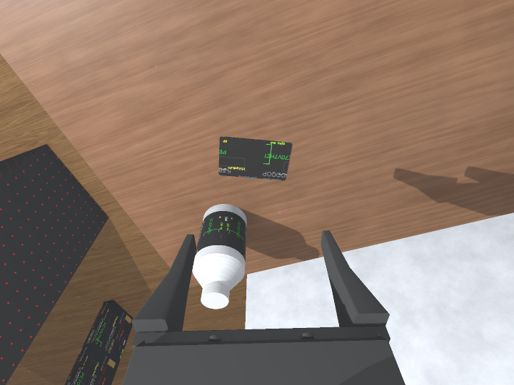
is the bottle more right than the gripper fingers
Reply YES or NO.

NO

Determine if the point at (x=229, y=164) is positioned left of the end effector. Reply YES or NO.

YES

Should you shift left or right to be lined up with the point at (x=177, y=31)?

left

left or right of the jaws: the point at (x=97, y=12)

left

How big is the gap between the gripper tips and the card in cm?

20.7

